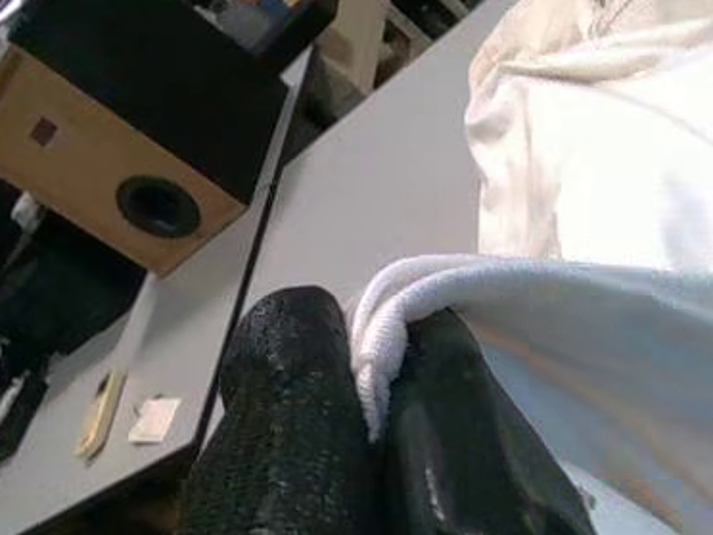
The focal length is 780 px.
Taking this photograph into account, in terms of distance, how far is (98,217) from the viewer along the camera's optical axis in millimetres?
1046

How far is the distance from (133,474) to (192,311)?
0.216 m

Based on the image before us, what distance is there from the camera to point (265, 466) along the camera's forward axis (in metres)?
0.062

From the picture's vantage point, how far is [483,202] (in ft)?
1.366

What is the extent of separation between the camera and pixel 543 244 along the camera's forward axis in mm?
326

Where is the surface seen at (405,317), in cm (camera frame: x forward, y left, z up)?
(8.3, -0.5, -0.5)

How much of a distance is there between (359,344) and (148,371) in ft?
2.974

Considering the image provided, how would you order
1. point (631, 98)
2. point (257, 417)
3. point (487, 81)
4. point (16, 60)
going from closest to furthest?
point (257, 417) → point (631, 98) → point (487, 81) → point (16, 60)

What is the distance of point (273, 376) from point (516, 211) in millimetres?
309

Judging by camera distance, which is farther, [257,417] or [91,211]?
[91,211]

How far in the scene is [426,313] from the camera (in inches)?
3.34

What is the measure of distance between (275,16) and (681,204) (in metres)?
1.100

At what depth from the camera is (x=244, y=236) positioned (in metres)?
0.942

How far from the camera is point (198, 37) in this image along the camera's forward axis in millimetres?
1047

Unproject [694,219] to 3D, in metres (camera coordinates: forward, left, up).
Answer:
(0.269, -0.113, 0.016)

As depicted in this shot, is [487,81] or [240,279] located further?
[240,279]

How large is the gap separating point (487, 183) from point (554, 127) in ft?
0.220

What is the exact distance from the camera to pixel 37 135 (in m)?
0.937

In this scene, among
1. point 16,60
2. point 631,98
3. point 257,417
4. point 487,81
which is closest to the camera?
point 257,417

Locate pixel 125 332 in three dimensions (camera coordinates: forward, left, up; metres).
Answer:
(1.121, 0.342, -0.096)

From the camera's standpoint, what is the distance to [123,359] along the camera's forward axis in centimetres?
104.2

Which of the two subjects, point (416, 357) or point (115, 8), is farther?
point (115, 8)

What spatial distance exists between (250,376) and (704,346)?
6.8 cm
